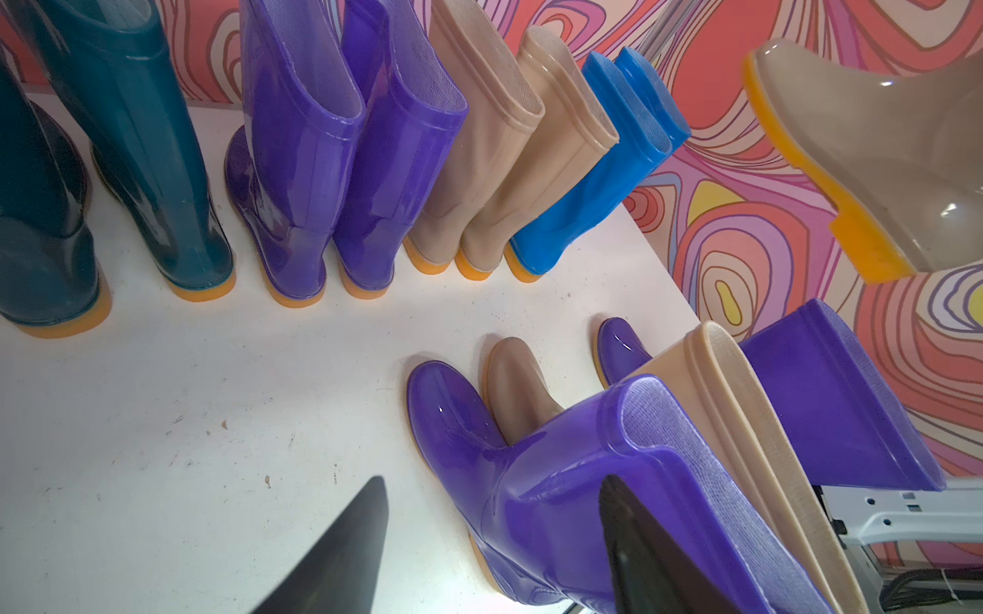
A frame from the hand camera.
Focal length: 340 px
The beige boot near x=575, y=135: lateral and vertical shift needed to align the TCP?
0.081 metres right, then 0.072 metres up.
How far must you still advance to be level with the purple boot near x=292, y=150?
Roughly 0.162 metres.
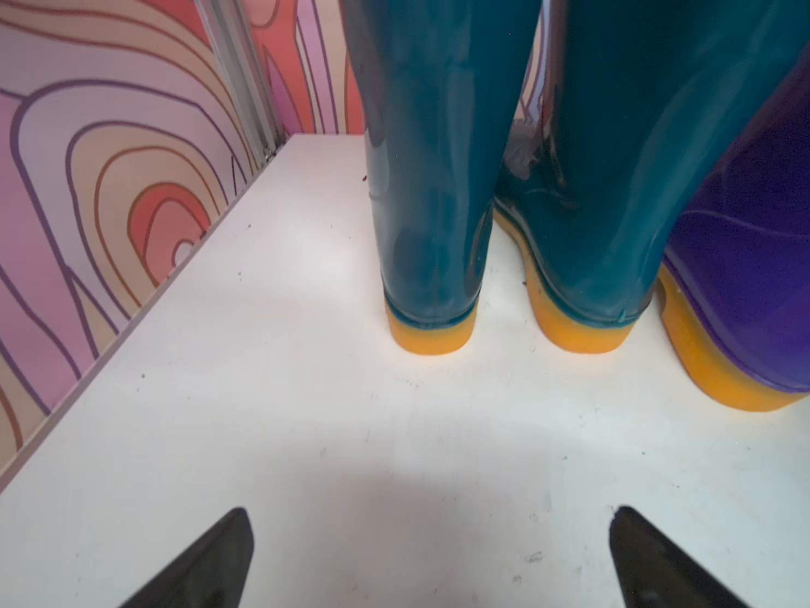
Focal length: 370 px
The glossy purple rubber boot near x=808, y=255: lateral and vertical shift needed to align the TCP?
0.156 metres right, then 0.043 metres up.
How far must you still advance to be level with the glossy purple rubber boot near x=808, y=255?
Roughly 0.083 metres.
